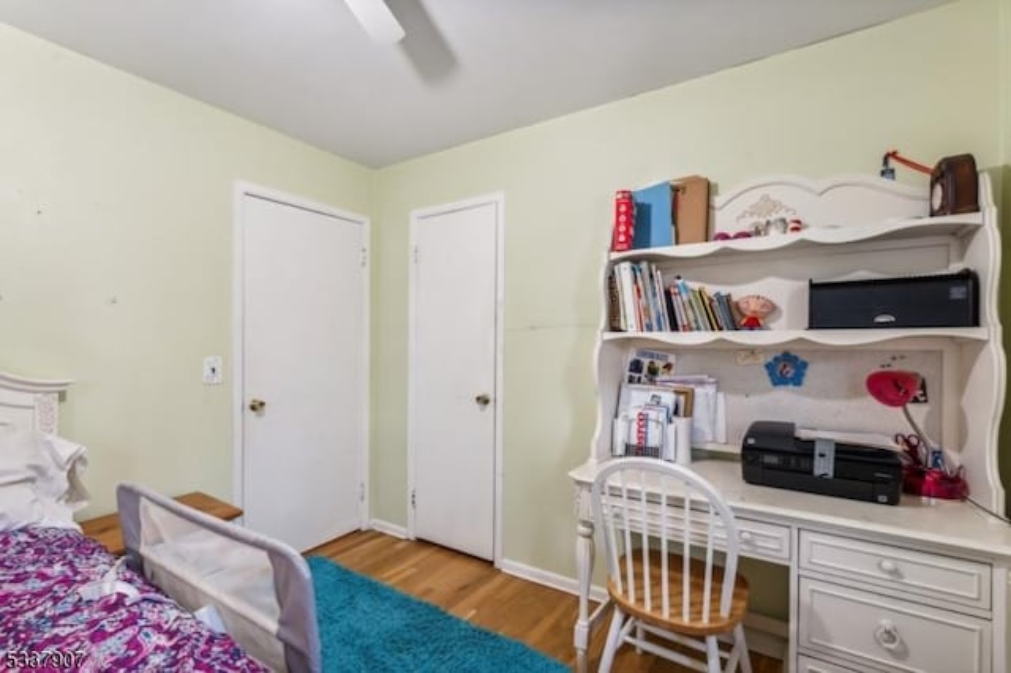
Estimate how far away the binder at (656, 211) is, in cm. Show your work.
Edges: (652, 184), (654, 247)
Real size ≈ 27.0 cm
Apparent size = √((654 − 652)² + (247 − 184)²) = 63 px
Focal length ≈ 460 px
Distance = focal length × real size ÷ apparent size = 460 × 27.0 ÷ 63 = 197.1 cm
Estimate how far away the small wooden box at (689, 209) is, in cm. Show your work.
Edges: (691, 175), (694, 243)
Real size ≈ 28.1 cm
Apparent size = √((694 − 691)² + (243 − 175)²) = 68 px
Distance = focal length × real size ÷ apparent size = 460 × 28.1 ÷ 68 = 190.1 cm
